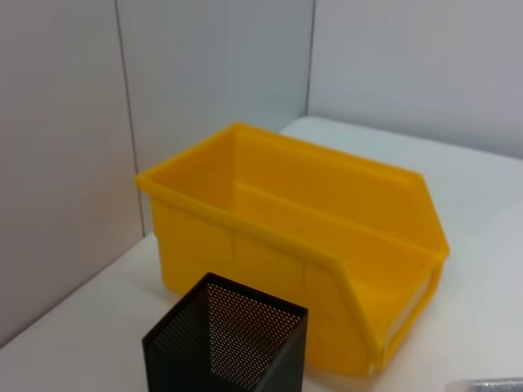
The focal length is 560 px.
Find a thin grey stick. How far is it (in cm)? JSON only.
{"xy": [486, 390], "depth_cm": 41.0}
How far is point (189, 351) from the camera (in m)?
0.371
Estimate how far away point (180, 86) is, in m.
0.575
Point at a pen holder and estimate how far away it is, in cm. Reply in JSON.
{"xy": [228, 368], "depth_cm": 39.9}
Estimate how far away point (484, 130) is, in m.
0.778
